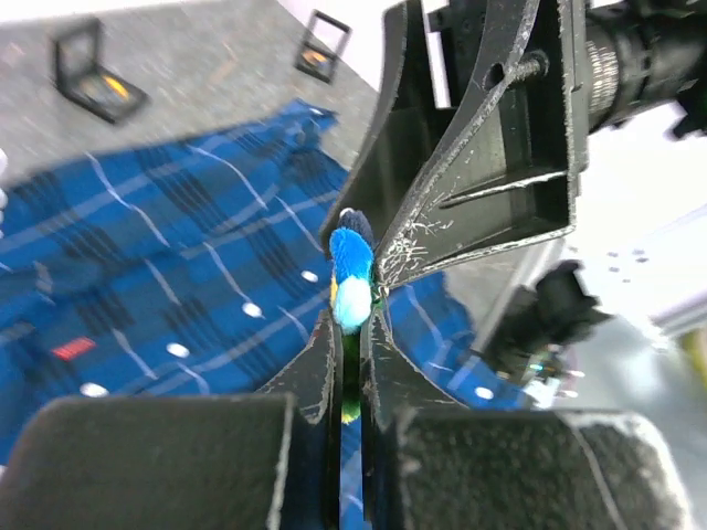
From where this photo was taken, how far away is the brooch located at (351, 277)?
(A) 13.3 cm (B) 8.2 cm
(A)
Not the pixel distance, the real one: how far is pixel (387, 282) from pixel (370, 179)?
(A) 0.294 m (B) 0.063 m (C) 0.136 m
(B)
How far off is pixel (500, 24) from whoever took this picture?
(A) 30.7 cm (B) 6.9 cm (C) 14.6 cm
(C)
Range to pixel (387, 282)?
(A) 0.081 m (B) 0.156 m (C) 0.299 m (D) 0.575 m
(B)
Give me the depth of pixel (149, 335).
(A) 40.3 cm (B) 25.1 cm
(A)
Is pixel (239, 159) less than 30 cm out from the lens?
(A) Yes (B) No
(B)
